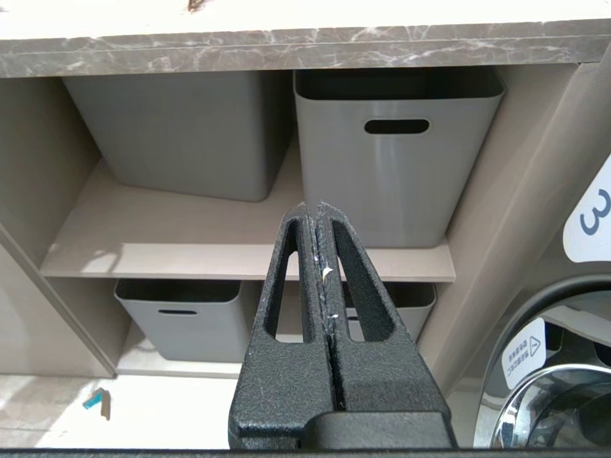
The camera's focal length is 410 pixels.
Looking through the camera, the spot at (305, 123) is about 0.525 meters away.
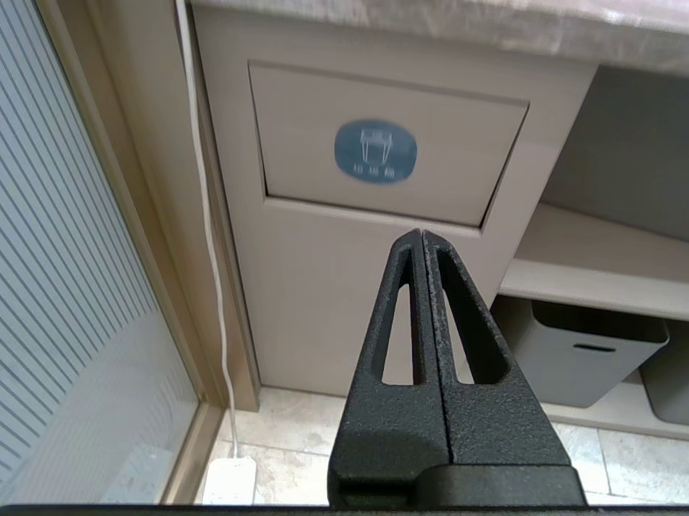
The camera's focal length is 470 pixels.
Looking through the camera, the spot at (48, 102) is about 0.409 meters away.
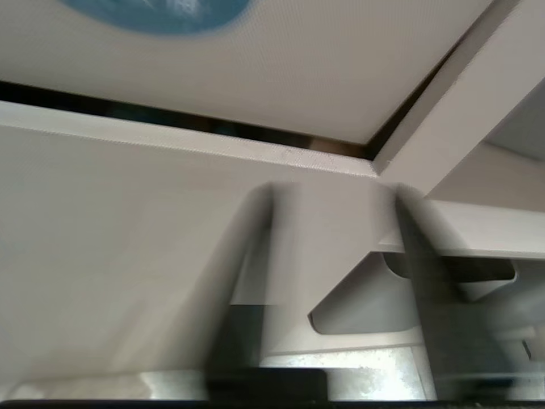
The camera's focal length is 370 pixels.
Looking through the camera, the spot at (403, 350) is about 0.802 meters away.
